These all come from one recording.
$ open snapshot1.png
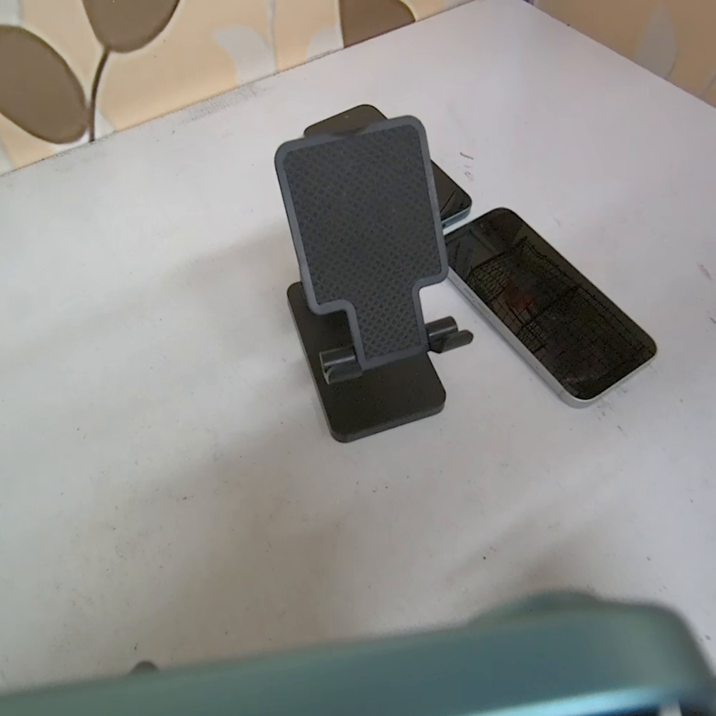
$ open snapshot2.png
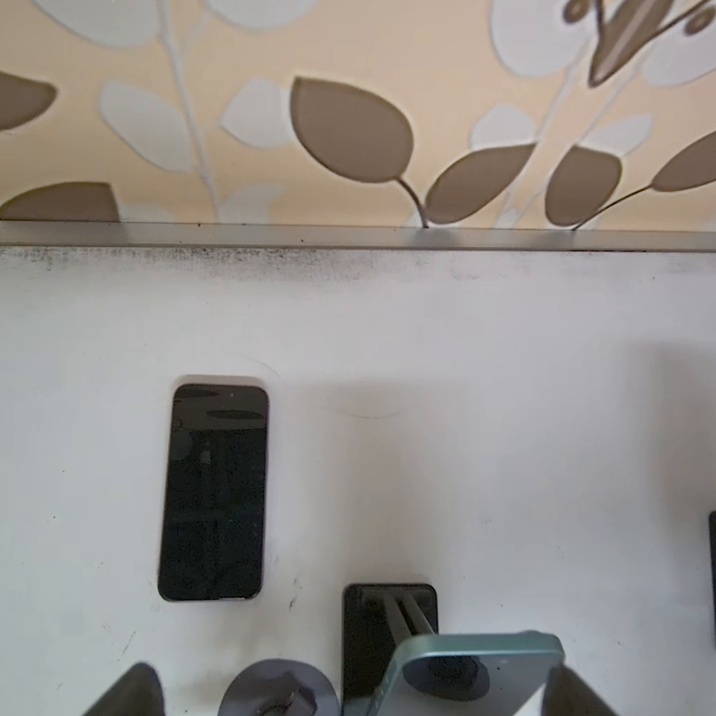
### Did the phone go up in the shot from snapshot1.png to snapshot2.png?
No

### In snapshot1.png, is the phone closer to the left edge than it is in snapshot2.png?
No

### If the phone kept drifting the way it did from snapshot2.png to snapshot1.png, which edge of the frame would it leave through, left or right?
Right

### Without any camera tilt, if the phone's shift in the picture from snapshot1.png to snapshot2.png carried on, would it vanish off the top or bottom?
Bottom

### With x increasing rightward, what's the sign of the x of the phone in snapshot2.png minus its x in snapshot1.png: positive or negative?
Negative

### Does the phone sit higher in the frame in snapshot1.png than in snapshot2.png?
Yes

